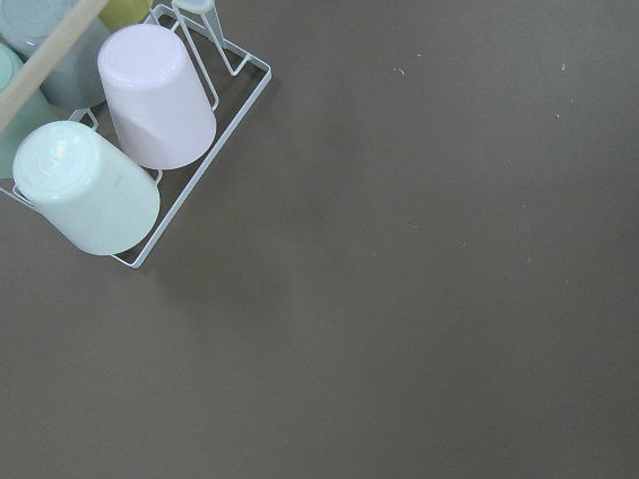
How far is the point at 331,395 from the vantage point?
455 mm

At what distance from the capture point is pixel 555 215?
0.497m

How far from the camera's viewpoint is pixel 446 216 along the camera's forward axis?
1.618ft

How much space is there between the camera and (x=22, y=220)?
0.478 metres

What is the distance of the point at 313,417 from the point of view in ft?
1.479

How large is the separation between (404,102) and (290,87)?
0.113m

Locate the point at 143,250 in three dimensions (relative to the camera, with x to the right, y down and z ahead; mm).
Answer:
(-157, 10, 468)

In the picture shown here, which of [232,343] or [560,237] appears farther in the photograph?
[560,237]

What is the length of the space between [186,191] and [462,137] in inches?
10.57

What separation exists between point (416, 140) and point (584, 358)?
0.821ft

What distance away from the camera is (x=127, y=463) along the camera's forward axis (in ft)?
1.437

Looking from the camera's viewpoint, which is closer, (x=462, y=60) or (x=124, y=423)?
(x=124, y=423)

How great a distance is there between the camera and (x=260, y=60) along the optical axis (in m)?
0.508

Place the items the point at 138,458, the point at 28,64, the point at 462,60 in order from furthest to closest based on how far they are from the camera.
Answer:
the point at 462,60
the point at 138,458
the point at 28,64

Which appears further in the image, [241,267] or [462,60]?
[462,60]

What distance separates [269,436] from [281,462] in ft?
0.075

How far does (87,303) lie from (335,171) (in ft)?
0.830

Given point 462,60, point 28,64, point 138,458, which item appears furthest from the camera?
point 462,60

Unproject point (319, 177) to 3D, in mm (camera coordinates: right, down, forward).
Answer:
(0, -58, 497)

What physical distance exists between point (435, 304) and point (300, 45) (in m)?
0.286

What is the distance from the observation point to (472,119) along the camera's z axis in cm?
51.5

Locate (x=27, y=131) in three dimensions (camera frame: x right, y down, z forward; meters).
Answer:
(-0.207, -0.077, 0.372)

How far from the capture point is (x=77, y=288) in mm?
467
